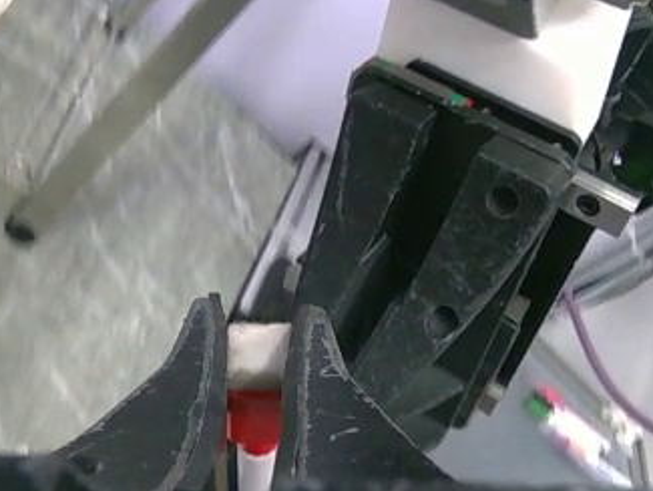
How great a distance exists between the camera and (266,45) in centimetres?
77.7

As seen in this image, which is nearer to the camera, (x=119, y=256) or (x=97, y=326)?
(x=97, y=326)

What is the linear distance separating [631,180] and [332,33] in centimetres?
49.8

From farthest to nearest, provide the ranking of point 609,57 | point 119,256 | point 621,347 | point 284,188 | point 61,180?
1. point 621,347
2. point 284,188
3. point 119,256
4. point 61,180
5. point 609,57

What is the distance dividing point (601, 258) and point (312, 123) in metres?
0.328

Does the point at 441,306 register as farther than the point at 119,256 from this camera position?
No

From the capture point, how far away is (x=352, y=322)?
0.204 meters

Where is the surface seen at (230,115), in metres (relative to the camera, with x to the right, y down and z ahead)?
(-0.093, -0.124, 0.752)

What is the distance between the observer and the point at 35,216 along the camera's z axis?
1.616 feet

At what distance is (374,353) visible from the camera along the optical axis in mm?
196

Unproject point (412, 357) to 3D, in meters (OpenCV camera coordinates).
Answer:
(0.021, 0.027, 0.194)

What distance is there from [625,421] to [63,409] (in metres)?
0.747

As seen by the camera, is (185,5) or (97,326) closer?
(97,326)

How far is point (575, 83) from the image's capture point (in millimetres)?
186

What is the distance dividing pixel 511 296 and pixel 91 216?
0.414 metres

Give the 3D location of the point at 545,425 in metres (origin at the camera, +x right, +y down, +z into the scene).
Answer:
(0.233, 0.192, 0.848)

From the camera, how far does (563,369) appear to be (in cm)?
96.2

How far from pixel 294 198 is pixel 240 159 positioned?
0.064 meters

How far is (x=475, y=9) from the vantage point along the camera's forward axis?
0.184m

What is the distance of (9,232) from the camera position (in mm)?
496

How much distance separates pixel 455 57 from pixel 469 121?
0.021m

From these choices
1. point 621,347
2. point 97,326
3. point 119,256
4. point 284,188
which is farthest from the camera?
point 621,347

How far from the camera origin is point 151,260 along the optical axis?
575mm
